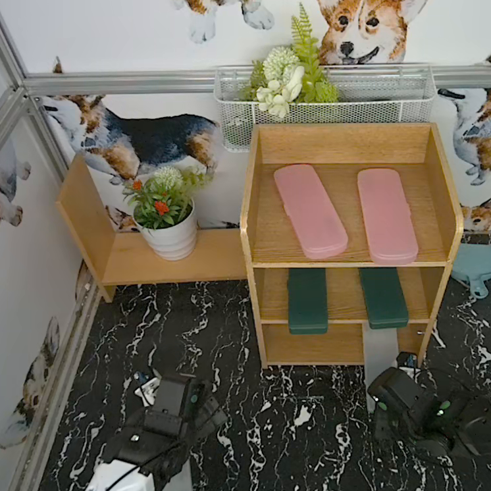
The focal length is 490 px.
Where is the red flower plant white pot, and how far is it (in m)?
(164, 210), 0.994 m
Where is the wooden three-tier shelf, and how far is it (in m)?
(430, 195), 0.862 m
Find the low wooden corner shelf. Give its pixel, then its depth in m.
(118, 258), 1.117 m
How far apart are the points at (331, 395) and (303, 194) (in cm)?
39.9
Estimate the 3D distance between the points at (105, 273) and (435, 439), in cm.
78.6
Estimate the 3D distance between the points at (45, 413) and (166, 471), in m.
0.555
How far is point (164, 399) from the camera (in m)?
0.648
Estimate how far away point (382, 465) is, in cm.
87.8
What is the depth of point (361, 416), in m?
0.937
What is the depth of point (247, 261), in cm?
75.6
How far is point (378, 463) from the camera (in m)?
0.884
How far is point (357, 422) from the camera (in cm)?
93.0
